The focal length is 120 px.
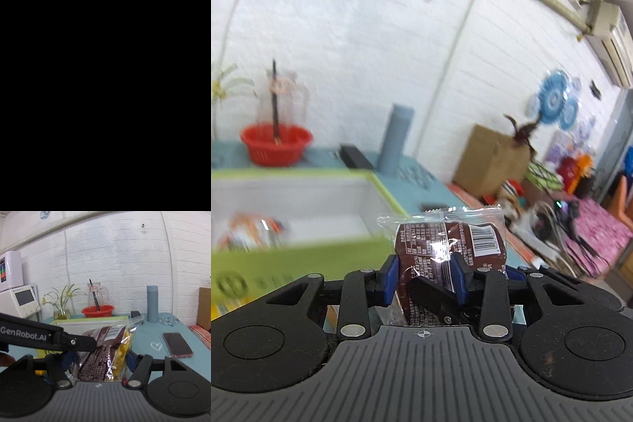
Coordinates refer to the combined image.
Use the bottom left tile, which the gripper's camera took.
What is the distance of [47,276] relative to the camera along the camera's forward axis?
2.572ft

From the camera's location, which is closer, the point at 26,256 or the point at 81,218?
the point at 81,218

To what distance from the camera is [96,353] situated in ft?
0.385

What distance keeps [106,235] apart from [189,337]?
71.3 centimetres

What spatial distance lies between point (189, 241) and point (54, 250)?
937 millimetres

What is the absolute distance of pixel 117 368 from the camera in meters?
0.112

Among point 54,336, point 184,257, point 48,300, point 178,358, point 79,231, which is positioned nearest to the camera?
point 54,336

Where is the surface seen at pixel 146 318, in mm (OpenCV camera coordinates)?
(229, 11, 649)

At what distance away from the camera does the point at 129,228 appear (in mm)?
602

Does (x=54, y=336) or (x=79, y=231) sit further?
(x=79, y=231)

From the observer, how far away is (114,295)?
75.4cm

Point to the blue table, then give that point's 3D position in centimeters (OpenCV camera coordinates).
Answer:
[149, 340], at (16.1, 8.8, 41.6)

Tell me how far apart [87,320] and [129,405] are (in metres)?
0.411

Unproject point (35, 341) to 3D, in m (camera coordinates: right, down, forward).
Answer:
(-0.045, 0.016, 0.067)

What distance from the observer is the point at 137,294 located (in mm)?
726

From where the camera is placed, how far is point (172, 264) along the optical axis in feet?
2.032

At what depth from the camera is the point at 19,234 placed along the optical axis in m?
0.692

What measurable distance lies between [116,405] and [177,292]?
31.47 inches
